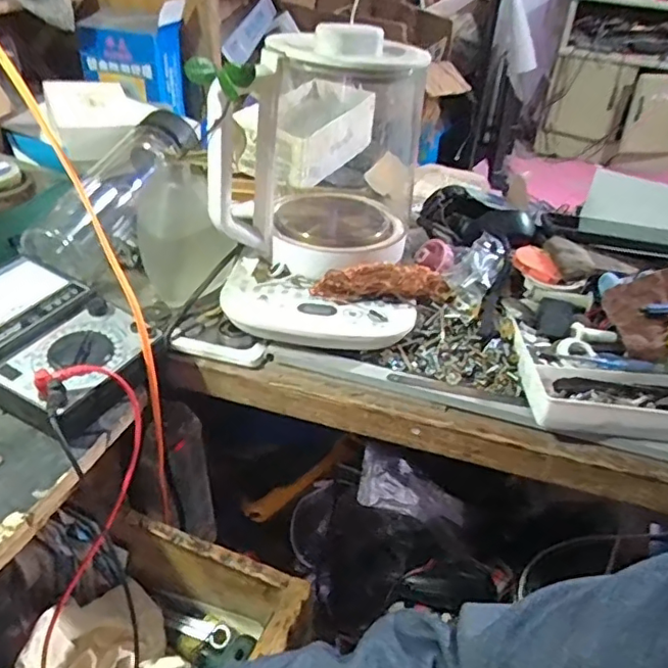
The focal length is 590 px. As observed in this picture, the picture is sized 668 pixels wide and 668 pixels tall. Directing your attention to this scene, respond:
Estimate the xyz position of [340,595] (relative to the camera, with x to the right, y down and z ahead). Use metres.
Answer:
(0.008, 0.320, 0.726)

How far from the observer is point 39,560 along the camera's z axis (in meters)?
0.490

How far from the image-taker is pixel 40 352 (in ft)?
1.452

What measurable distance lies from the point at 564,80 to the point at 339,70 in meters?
2.067

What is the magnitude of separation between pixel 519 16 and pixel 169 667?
6.945 ft

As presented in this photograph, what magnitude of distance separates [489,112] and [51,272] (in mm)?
2004

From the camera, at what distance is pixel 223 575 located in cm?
45.3

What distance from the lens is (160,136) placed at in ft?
2.024

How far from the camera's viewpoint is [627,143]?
8.018 ft

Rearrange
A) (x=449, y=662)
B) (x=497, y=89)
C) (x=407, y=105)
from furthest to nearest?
(x=497, y=89) → (x=407, y=105) → (x=449, y=662)

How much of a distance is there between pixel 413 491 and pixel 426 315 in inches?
12.88

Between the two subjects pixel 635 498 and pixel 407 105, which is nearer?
pixel 635 498

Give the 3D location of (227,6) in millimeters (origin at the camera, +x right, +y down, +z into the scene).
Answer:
(-286, -878, 1594)

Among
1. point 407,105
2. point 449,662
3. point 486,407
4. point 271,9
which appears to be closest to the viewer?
point 449,662

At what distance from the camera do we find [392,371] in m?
0.480

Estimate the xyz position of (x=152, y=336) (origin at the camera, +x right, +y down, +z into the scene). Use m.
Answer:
(-0.143, 0.002, 0.468)

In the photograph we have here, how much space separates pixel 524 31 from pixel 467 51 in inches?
9.99

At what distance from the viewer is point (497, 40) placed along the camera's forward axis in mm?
1997

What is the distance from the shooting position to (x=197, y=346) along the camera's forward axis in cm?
50.2

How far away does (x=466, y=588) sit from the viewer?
71.5 centimetres

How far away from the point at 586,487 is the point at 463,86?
1.552m

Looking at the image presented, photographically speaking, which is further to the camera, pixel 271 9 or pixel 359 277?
pixel 271 9
